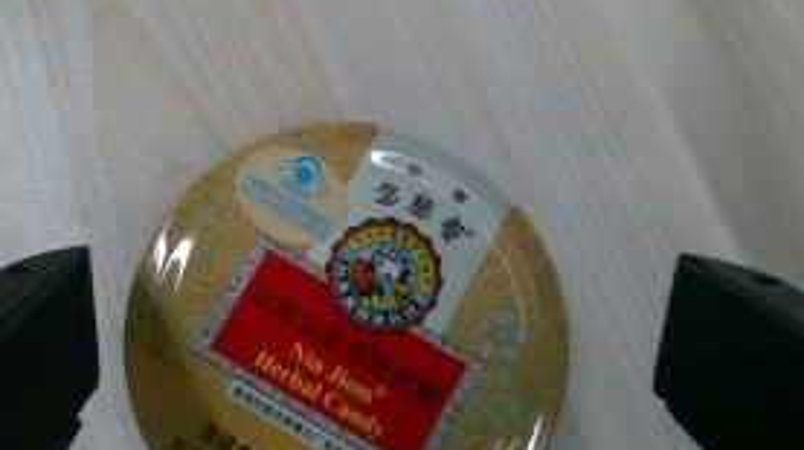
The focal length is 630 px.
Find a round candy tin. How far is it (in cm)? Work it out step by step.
Location: (349, 335)
Endpoints: (148, 250), (540, 446)
Apparent size = √((540 - 148)² + (446 - 250)²) = 438 px
Physical size ≈ 6.9 cm
Depth = focal length · physical size / apparent size = 630 · 6.9 / 438 = 9.9 cm
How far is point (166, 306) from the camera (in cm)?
9.9
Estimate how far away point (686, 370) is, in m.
0.086
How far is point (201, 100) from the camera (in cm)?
12.6
